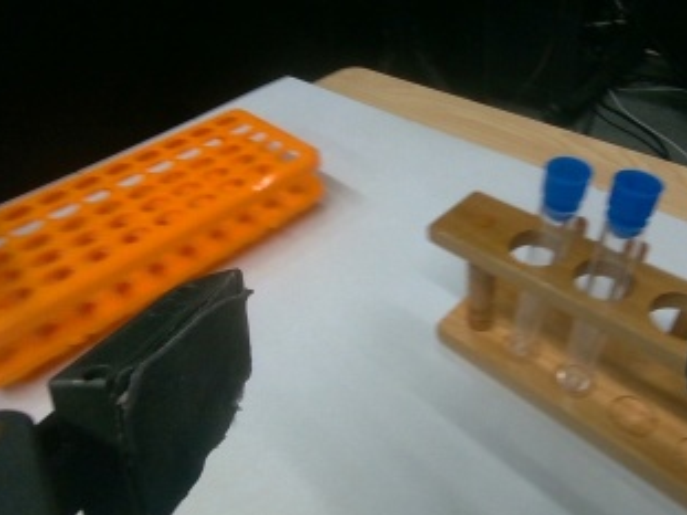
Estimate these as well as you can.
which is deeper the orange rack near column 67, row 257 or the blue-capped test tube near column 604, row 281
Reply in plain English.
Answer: Measured from the camera, the farther of the orange rack near column 67, row 257 and the blue-capped test tube near column 604, row 281 is the orange rack.
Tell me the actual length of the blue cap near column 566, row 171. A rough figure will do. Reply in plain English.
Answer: The object referred to as the blue cap near column 566, row 171 is roughly 2 cm long.
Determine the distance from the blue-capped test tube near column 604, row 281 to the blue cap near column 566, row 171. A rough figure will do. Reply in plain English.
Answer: The estimated distance from the blue cap near column 566, row 171 to the blue-capped test tube near column 604, row 281 is 5 cm.
